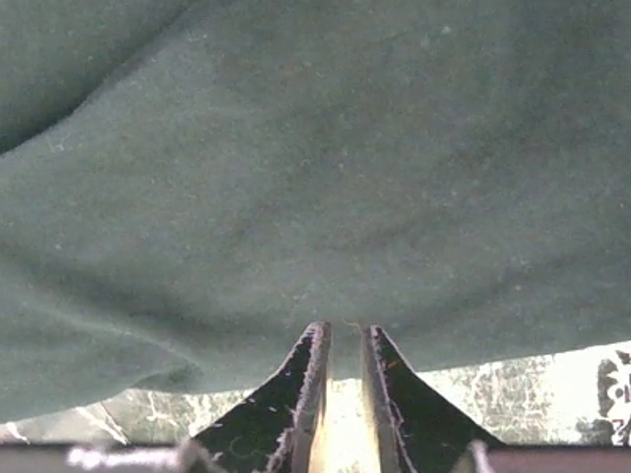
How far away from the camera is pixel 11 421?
0.324m

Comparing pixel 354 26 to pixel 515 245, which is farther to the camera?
pixel 515 245

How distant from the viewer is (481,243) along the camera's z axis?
213mm

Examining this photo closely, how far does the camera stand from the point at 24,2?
20.8cm

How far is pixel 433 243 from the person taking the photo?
8.55 inches

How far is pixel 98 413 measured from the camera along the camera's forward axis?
0.306 metres

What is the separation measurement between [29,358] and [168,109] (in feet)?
0.510

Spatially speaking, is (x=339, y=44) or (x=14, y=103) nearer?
(x=339, y=44)

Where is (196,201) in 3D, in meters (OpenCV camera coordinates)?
(-0.043, -0.013, 0.231)

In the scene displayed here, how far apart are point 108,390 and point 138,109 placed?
14.5 cm

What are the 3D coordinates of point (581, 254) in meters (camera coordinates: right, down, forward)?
(0.091, 0.006, 0.206)

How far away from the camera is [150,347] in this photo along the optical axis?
0.903 ft

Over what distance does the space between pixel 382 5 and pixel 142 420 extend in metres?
0.221

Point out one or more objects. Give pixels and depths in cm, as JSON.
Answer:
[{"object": "black cloth", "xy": [313, 79], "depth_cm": 19.8}]

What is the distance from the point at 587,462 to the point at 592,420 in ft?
0.780

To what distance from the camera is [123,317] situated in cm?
26.8

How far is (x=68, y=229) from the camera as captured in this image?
25.0 centimetres

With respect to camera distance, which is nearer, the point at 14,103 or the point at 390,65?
the point at 390,65
